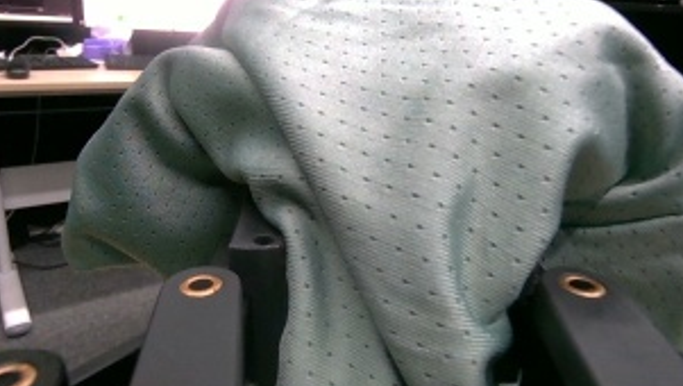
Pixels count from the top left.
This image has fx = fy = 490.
Input: Say how far the spot at pixel [343, 382] is from the spot at pixel [255, 200].
A: 3.3 centimetres
B: 2.3 centimetres
Output: A
Input: From the viewpoint of this shot, is the spot at pixel [255, 200] under 21 centimetres away?
A: Yes
B: No
Output: A
Input: How far away does the spot at pixel [216, 244] sit from the point where this was shot?
A: 5.3 centimetres
B: 10.0 centimetres
Output: B
Input: Find the depth of the spot at pixel [241, 91].
A: 4.9 centimetres
B: 2.8 centimetres
C: 15.5 centimetres
D: 8.8 centimetres
Output: D
Input: How far does the spot at pixel [500, 309] lie from the point of view of this shot?
A: 7.4 centimetres
B: 4.5 centimetres
Output: A
